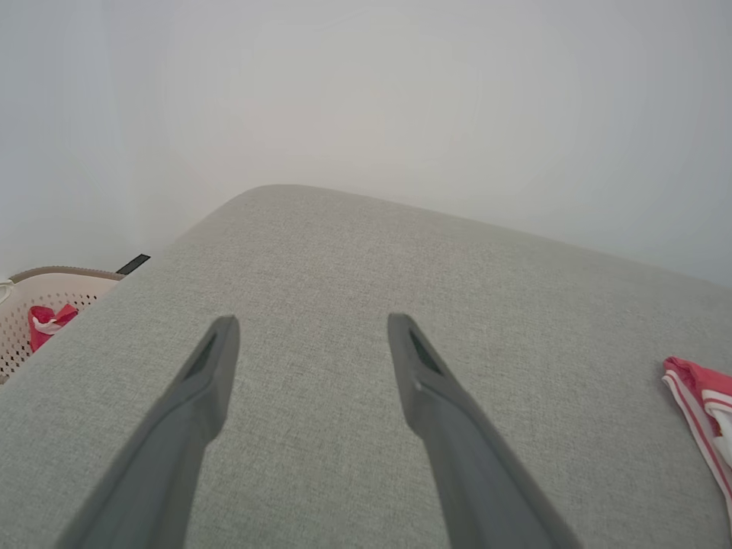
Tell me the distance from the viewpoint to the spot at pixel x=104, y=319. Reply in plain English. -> I'd estimate 271 mm.
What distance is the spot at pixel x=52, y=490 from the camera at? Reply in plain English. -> Approximately 175 mm.
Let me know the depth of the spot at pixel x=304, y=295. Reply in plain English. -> Approximately 323 mm.
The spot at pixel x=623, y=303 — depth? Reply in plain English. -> I'd say 384 mm.
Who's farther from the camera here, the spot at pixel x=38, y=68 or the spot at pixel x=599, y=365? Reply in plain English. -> The spot at pixel x=38, y=68 is farther.
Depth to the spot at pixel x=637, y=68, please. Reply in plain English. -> That's 513 mm.
